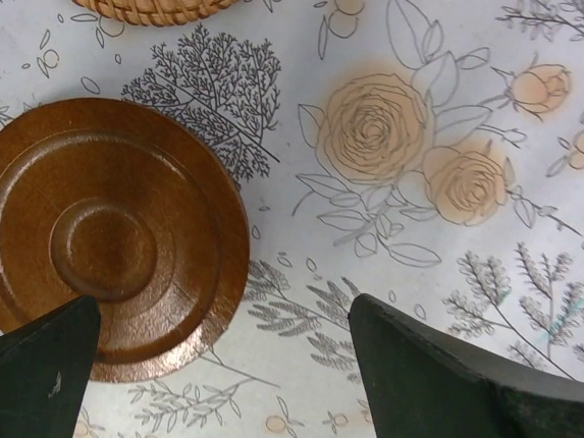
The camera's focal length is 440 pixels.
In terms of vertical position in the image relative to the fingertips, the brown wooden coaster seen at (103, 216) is further up.
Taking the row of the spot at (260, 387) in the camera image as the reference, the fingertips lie above it.
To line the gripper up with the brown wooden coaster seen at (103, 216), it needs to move 2 inches to the left.
